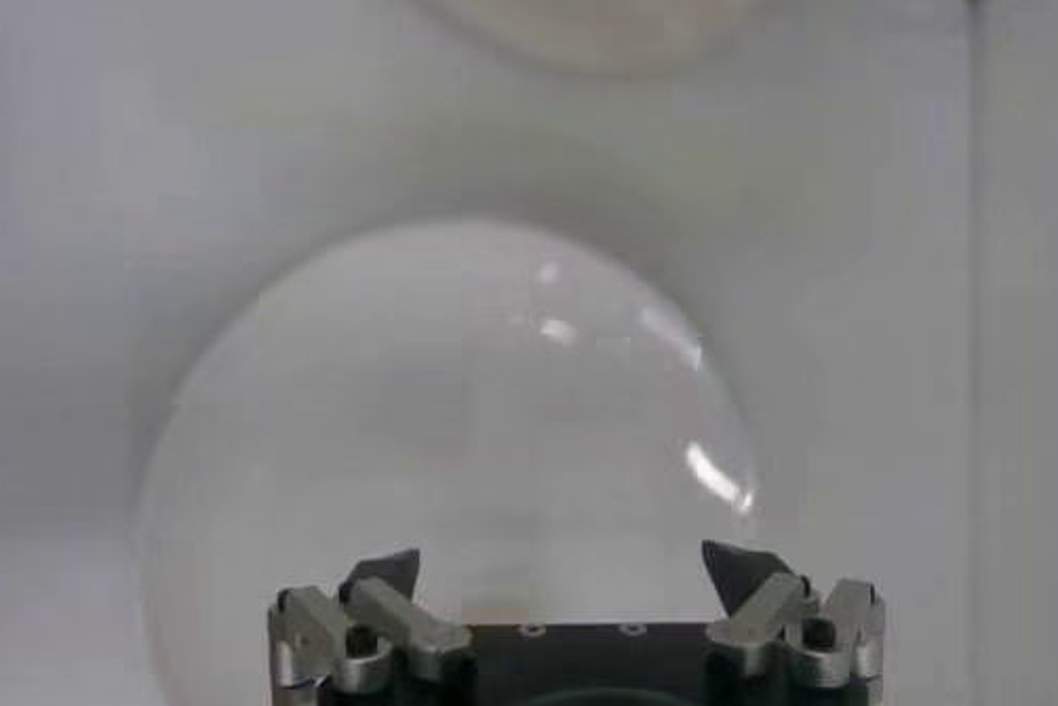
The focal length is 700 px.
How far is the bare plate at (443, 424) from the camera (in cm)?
34.8
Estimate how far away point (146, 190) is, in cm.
32.0
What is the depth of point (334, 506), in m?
0.338
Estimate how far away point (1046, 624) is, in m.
0.447
